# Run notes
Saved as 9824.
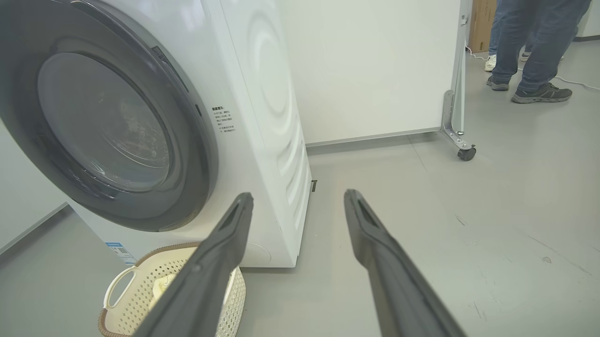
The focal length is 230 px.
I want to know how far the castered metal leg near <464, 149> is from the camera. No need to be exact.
87 cm.
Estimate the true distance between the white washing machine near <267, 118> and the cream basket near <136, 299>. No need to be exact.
54 cm.
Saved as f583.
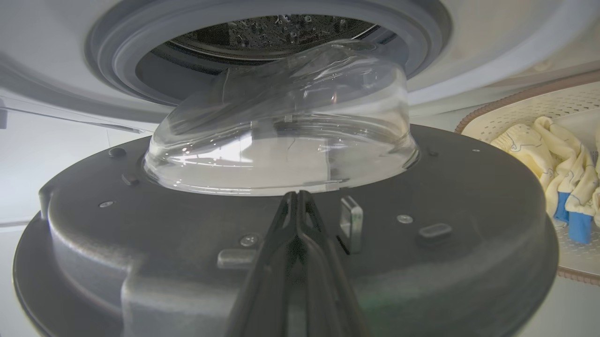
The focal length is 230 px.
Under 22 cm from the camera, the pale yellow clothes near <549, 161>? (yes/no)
No.
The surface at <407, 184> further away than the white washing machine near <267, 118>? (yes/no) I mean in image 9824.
Yes.
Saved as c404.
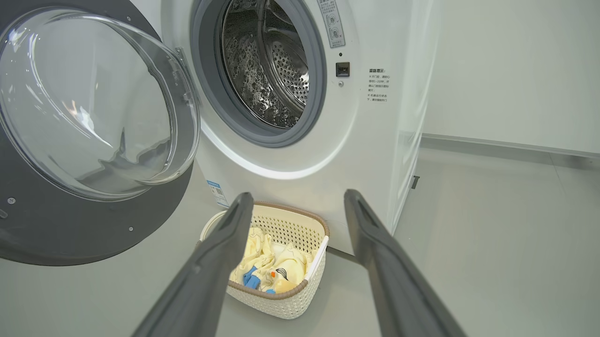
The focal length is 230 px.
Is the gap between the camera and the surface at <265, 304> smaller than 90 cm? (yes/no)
Yes.
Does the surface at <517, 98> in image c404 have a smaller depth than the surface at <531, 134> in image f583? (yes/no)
No.
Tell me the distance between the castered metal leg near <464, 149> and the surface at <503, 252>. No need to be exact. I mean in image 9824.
44 cm.
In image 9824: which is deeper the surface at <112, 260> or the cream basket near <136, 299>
The surface at <112, 260>.
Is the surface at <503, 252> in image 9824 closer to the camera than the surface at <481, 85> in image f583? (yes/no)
No.
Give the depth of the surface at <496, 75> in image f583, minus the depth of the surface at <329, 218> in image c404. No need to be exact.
-30 cm.
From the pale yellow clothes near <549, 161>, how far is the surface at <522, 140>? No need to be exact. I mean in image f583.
5 cm.
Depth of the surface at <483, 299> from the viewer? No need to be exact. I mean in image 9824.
48 cm.
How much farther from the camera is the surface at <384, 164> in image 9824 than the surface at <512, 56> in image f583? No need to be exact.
78 cm.
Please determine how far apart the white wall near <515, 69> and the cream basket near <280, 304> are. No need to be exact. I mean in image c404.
97 cm.
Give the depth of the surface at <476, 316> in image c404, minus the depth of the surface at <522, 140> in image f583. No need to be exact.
8 cm.
